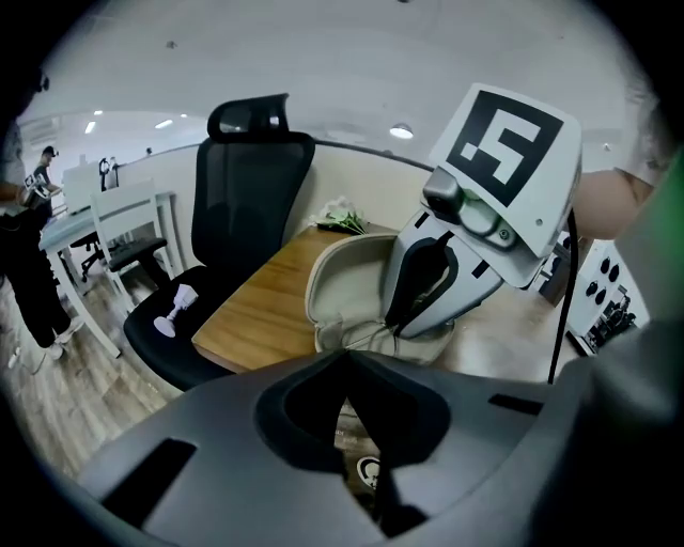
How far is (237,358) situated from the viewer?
0.397ft

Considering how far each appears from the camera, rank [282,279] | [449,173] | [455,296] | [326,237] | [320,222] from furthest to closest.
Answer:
[320,222] > [326,237] > [282,279] > [455,296] > [449,173]

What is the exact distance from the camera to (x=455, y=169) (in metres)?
0.08

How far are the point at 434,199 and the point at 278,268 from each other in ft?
0.75

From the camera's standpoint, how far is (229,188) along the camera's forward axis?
1.609ft

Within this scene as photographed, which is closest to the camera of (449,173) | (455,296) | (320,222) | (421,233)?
(449,173)

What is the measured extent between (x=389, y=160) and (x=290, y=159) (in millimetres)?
358

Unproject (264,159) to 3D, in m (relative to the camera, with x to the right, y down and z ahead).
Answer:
(-0.278, -0.390, 0.459)

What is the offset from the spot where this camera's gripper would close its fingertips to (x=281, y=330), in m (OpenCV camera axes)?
(-0.075, 0.009, 0.048)

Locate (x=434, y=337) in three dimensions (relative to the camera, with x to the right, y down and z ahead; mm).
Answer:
(85, 62, 136)

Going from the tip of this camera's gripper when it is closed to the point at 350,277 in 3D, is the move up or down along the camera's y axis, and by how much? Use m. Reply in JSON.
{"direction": "up", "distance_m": 0.048}

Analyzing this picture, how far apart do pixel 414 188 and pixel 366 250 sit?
0.56 m

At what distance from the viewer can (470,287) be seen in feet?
0.33

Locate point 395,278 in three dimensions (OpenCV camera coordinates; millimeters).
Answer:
(49, 6, 152)

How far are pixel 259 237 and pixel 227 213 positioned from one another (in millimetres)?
173

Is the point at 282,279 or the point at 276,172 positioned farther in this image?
the point at 276,172

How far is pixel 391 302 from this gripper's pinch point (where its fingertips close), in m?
0.06

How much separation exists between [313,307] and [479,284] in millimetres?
134

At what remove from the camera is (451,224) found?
11.1 cm

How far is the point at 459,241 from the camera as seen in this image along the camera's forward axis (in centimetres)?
10.8

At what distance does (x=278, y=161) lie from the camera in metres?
0.46

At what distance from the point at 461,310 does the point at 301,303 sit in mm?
169

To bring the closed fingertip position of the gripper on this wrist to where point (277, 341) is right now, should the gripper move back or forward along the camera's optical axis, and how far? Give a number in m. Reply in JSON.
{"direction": "forward", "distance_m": 0.037}

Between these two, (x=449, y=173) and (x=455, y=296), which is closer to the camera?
(x=449, y=173)

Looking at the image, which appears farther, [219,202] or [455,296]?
[219,202]

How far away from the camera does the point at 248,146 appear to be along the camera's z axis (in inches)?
17.61

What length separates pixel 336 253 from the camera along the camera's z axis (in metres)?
0.14
